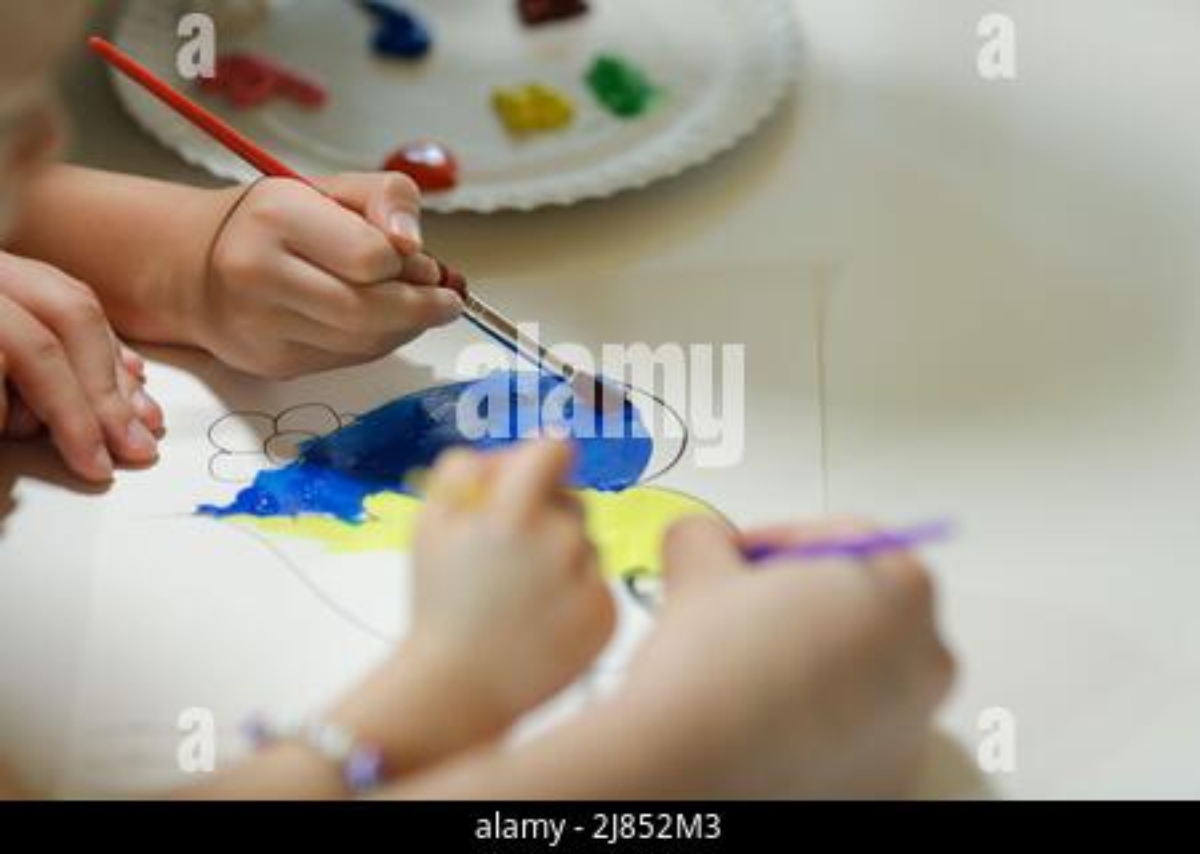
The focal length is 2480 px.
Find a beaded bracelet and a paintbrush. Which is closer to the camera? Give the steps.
Beaded bracelet: at (326, 745), depth ≈ 51.5 cm
Paintbrush: at (446, 276), depth ≈ 70.1 cm
Depths: 51.5 < 70.1
Closer: beaded bracelet
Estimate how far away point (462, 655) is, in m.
0.510
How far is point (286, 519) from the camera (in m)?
0.652
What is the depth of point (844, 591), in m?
0.515
